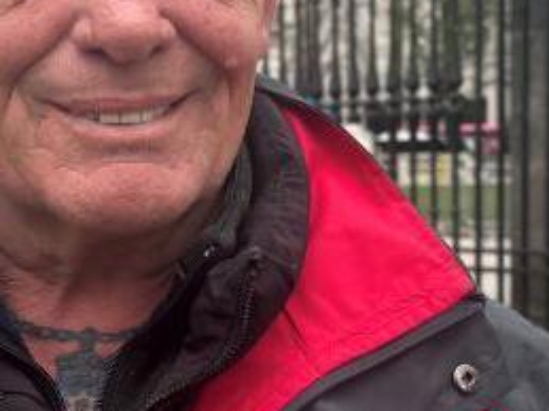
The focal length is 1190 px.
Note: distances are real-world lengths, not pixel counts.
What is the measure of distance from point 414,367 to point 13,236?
60cm

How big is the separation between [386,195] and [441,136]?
14.9ft

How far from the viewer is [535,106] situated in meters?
5.51

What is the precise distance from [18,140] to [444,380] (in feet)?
2.08

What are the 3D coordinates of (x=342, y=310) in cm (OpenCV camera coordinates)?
(9, 14, 158)

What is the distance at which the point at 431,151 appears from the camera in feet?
19.8

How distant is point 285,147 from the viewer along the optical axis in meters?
1.76

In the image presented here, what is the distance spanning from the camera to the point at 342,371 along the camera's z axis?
1.53 metres

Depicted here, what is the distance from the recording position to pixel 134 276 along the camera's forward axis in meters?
1.73

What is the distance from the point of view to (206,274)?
160 cm

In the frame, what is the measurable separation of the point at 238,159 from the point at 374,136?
462 centimetres

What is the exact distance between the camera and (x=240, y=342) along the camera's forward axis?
154 cm

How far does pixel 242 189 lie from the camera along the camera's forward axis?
1.75 m

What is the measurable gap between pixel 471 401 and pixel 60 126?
632mm

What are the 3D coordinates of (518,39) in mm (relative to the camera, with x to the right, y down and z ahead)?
(1140, -784, 5620)

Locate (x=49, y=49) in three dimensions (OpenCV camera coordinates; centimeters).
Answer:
(-29, -20, 151)

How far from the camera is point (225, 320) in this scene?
1553 mm

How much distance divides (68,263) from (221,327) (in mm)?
277
